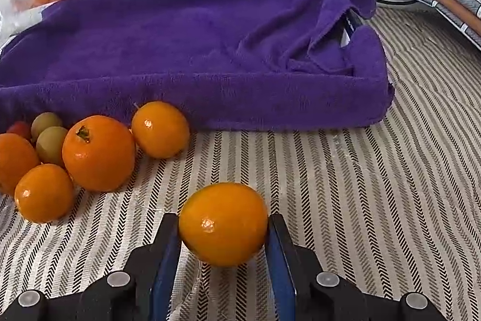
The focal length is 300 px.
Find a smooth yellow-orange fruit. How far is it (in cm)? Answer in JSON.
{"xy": [223, 219], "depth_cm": 10.2}
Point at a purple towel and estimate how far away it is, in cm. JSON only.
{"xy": [240, 52], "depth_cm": 22.9}
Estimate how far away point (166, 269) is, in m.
0.086
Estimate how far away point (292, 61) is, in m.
0.214
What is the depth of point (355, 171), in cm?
15.5
